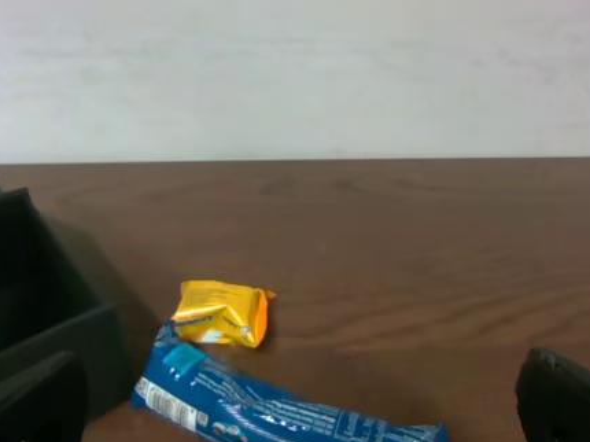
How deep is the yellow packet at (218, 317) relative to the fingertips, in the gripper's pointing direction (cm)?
18.0 centimeters
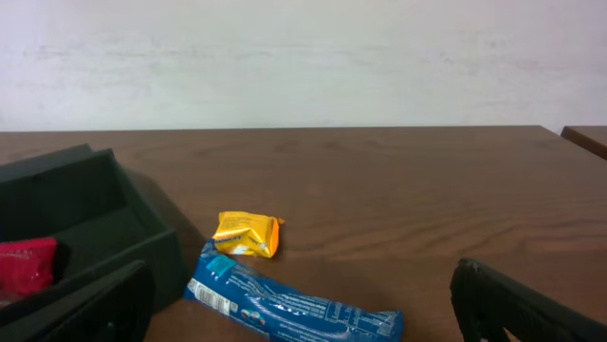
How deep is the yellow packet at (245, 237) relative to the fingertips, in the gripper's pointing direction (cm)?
18.0 centimeters
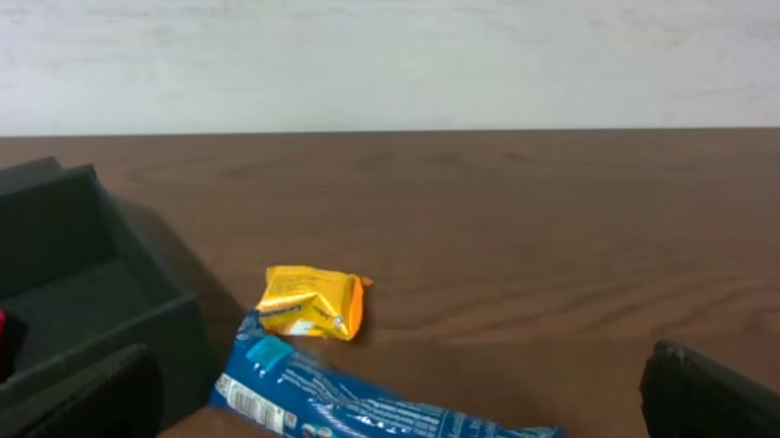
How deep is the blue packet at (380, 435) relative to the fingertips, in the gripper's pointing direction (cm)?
8.6 centimeters
